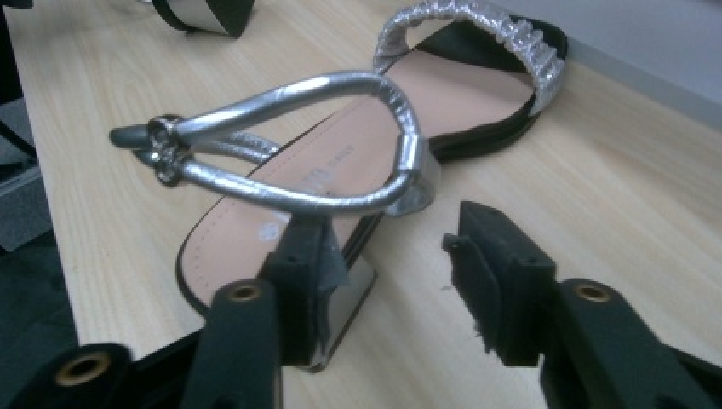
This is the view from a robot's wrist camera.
Q1. Distance from camera: which is greater, the spot at pixel (675,72) or the spot at pixel (576,253)?
Options: the spot at pixel (576,253) | the spot at pixel (675,72)
A1. the spot at pixel (675,72)

Q2. Estimate the distance between the camera and the spot at pixel (237,28).
Options: 0.150m | 0.283m
A2. 0.283m

Q3. At what distance from the camera does the spot at pixel (544,179) appear?
Options: 0.184m | 0.101m | 0.336m | 0.615m
A3. 0.184m

Q4. For the spot at pixel (704,26) and the spot at pixel (666,321), which is farther from the camera?
Options: the spot at pixel (666,321) | the spot at pixel (704,26)
A4. the spot at pixel (704,26)

Q5. Depth reading at the spot at pixel (443,172)?
Options: 0.194m | 0.086m | 0.290m | 0.129m
A5. 0.194m

Q6. Find the real distance, not the image one, between the spot at pixel (666,321) and the spot at pixel (675,72).
Options: 0.143m | 0.388m | 0.235m | 0.640m
A6. 0.143m

